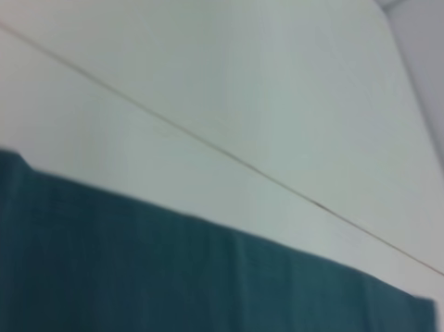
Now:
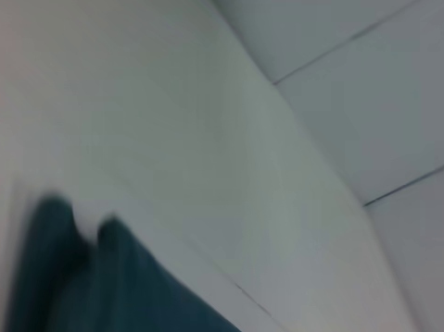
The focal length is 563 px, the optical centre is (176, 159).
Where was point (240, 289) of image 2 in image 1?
[227, 156]
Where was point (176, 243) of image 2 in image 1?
[151, 129]
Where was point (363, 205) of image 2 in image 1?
[382, 9]
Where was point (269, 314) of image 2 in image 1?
[260, 172]
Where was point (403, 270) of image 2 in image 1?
[424, 75]
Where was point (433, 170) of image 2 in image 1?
out of view
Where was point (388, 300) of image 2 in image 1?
[404, 112]
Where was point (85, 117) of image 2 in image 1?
[30, 14]
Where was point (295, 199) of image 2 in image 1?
[298, 30]
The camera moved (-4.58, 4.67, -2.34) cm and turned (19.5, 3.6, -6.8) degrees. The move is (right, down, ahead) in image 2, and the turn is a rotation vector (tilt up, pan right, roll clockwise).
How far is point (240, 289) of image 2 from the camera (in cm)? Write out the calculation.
In image 1: (227, 156)
Lens distortion: small
Corrected for the turn = (227, 156) rotated by (-19.5, -3.6, 6.8) degrees = (181, 359)
Disparity in y = 359 − 289 = 70 px
Pixels from centre = 359 − 159 = 200 px
Depth = (focal length × move down − pixels from centre × move ahead) / disparity = (563 × 4.67 − 200 × (-2.34)) / 70 = (2629.21 − (-468)) / 70 = 3097.21 / 70 = 44.2 cm
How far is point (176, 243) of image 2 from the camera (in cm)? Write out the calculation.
In image 1: (151, 129)
Lens distortion: small
Corrected for the turn = (151, 129) rotated by (-19.5, -3.6, 6.8) degrees = (106, 320)
Disparity in y = 320 − 243 = 77 px
Pixels from centre = 320 − 159 = 161 px
Depth = (focal length × move down − pixels from centre × move ahead) / disparity = (563 × 4.67 − 161 × (-2.34)) / 77 = (2629.21 − (-376.74)) / 77 = 3005.95 / 77 = 39.0 cm
